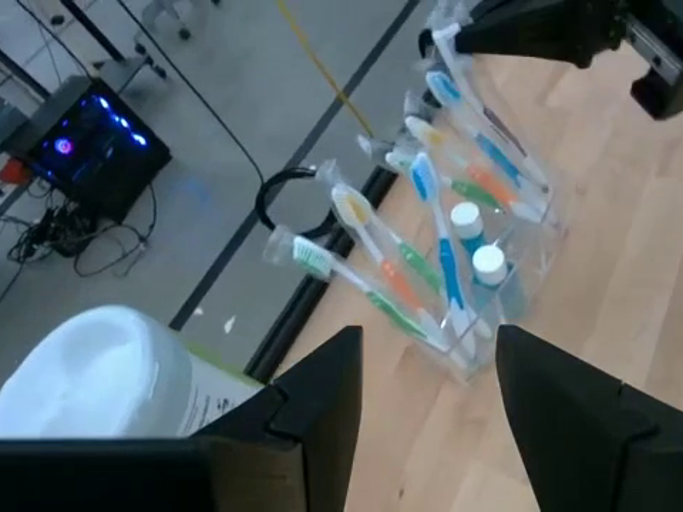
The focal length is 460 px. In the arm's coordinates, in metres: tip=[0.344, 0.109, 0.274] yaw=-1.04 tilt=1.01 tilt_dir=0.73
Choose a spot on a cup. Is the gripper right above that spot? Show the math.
Cup: pixel (505, 296)
Where the gripper would land: (519, 511)
Gap right in the picture ≈ 0.017 m (measured parallel to the ground, though from here the point appears left of the landing spot)
Gap up in the picture ≈ 0.146 m
Picture right, in the arm's axes = (cos(yaw), sin(yaw)) = (cos(-1.04), sin(-1.04)) = (0.506, -0.862)
Picture up, in the arm's axes = (-sin(yaw), cos(yaw)) = (0.862, 0.506)
Move = gap right × picture right + gap up × picture up = 0.017 × (0.506, -0.862) + 0.146 × (0.862, 0.506) = (0.134, 0.059) m
Goal = tip + move = (0.344, 0.109) + (0.134, 0.059) = (0.478, 0.168) m
Distance to move = √(0.134² + 0.059²) = 0.146 m
Lined up (within 0.02 m)? 0.146 ≥ 0.02, so no
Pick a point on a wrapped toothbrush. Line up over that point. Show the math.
Wrapped toothbrush: pixel (450, 91)
Where the gripper would land: (519, 511)
Gap right in the picture ≈ 0.007 m (measured parallel to the ground, though from here the point appears left of the landing spot)
Gap up in the picture ≈ 0.255 m
Picture right, in the arm's axes = (cos(yaw), sin(yaw)) = (cos(-1.04), sin(-1.04)) = (0.506, -0.862)
Picture up, in the arm's axes = (-sin(yaw), cos(yaw)) = (0.862, 0.506)
Move = gap right × picture right + gap up × picture up = 0.007 × (0.506, -0.862) + 0.255 × (0.862, 0.506) = (0.223, 0.123) m
Goal = tip + move = (0.344, 0.109) + (0.223, 0.123) = (0.567, 0.232) m
Distance to move = √(0.223² + 0.123²) = 0.255 m
Lined up before moving (within 0.02 m)? 0.255 ≥ 0.02, so no
